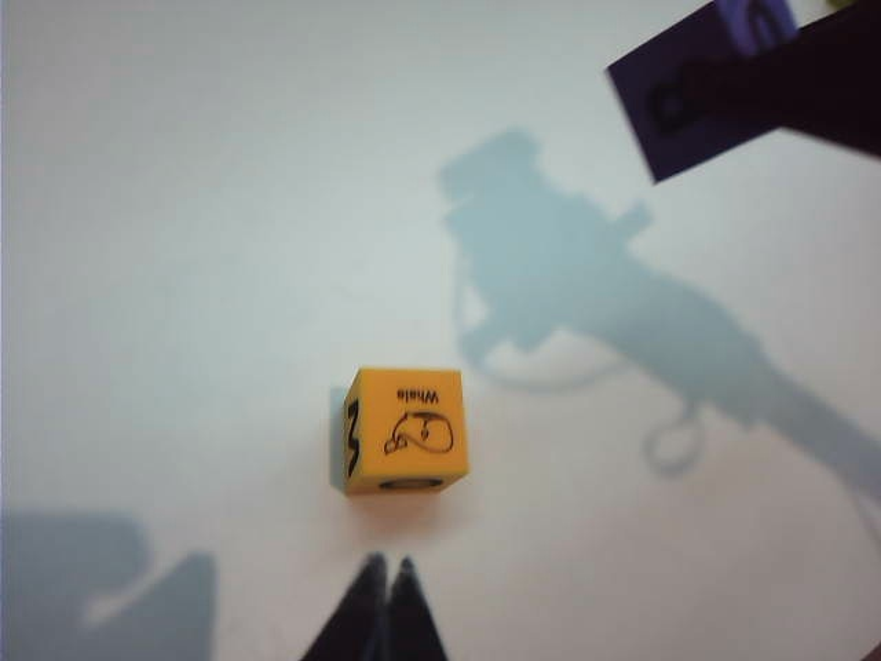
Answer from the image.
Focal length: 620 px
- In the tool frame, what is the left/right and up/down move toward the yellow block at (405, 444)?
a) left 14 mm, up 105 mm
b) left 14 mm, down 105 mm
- b)
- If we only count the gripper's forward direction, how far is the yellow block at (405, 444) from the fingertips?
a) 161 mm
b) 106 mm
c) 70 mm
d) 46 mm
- a)
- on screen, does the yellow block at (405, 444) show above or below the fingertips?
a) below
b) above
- b)
